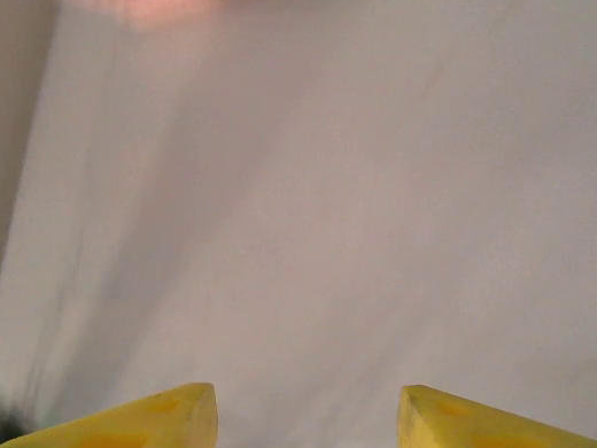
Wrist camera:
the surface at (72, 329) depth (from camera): 0.447 m.
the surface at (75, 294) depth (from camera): 0.455 m.
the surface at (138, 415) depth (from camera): 0.075 m.
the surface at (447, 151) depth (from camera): 0.234 m.
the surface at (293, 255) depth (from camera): 0.286 m.
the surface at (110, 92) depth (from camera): 0.478 m.
